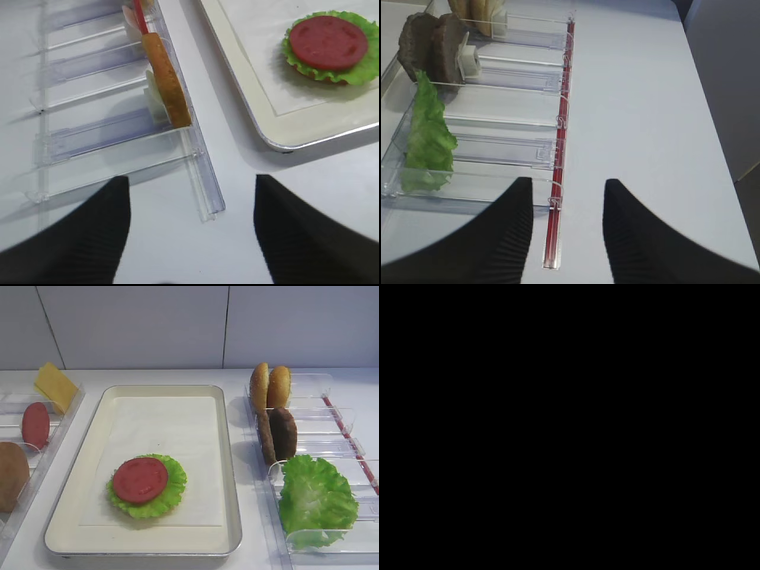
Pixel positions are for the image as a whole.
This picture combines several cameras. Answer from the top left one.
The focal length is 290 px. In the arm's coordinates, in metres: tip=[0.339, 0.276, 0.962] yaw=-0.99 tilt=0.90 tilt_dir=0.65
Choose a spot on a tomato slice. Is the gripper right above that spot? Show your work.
Tomato slice: at (328, 42)
Spot straight below the gripper: (206, 249)
Offset right in the image ≈ 0.145 m
Offset up in the image ≈ 0.208 m
Image right, in the arm's axes = (cos(yaw), sin(yaw)) = (cos(-0.99), sin(-0.99)) = (0.549, -0.836)
Image up, in the arm's axes = (-sin(yaw), cos(yaw)) = (0.836, 0.549)
Move = offset right × image right + offset up × image up = 0.145 × (0.549, -0.836) + 0.208 × (0.836, 0.549) = (0.253, -0.007) m
Goal = tip + move = (0.339, 0.276) + (0.253, -0.007) = (0.592, 0.269) m
Distance to move = √(0.253² + (-0.007)²) = 0.253 m
Lined up (within 0.02 m)? 0.253 ≥ 0.02, so no
